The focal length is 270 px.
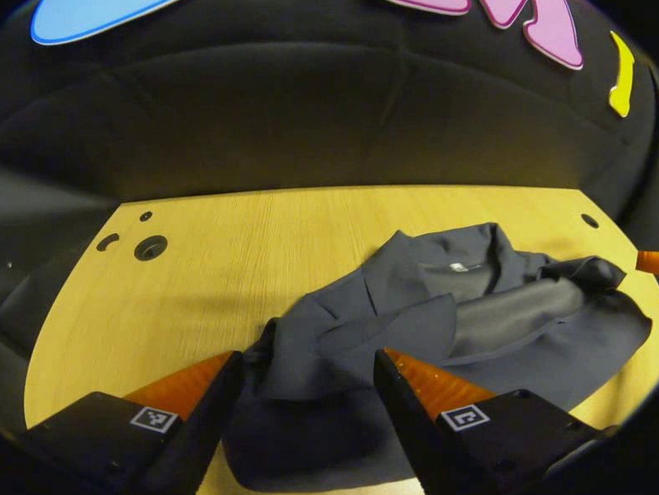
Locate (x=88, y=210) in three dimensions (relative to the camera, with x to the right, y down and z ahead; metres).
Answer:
(-0.430, -0.071, 0.335)

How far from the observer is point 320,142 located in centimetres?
33.5

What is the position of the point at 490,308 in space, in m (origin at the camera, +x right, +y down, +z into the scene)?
(0.179, 0.077, 0.253)

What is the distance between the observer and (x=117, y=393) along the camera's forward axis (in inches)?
6.40

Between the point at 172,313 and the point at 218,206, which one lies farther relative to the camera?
the point at 218,206

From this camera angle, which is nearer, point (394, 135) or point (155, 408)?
point (155, 408)

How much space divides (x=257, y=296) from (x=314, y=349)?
100 mm

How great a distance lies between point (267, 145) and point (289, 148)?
31 mm

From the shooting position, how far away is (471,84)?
25.5 centimetres

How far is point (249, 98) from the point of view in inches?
10.04

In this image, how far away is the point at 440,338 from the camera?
220 millimetres

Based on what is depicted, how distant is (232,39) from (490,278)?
1.371 feet

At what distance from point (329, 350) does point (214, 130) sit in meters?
0.31

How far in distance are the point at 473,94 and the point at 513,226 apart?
0.24 m

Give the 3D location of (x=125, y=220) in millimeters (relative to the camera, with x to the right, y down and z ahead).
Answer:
(-349, -49, 365)

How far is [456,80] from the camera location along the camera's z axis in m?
0.25

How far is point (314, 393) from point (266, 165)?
0.33 m

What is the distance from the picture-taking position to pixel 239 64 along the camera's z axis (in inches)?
8.39

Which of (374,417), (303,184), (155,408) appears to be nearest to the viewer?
(155,408)

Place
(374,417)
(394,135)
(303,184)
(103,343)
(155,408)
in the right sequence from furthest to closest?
(303,184) > (394,135) > (103,343) > (374,417) > (155,408)

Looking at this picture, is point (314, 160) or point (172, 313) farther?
point (314, 160)

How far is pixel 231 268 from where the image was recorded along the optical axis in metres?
0.30

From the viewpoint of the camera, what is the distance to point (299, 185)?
16.29 inches
